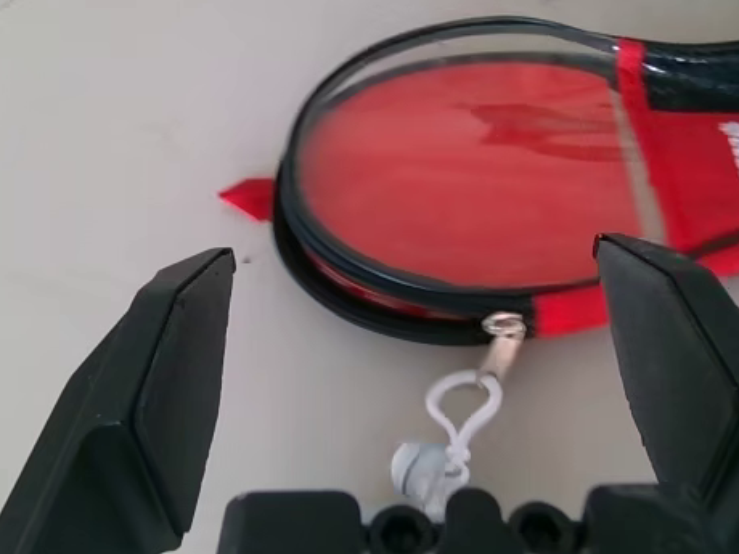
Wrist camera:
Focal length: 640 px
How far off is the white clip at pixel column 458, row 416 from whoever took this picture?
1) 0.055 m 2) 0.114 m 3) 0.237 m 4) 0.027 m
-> 3
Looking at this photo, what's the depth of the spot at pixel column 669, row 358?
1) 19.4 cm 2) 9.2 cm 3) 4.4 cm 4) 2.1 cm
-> 2
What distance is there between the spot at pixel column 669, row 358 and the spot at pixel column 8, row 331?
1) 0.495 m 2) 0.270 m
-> 2
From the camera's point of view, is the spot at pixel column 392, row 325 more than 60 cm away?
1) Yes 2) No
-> 2
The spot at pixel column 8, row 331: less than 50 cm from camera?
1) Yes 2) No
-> 1
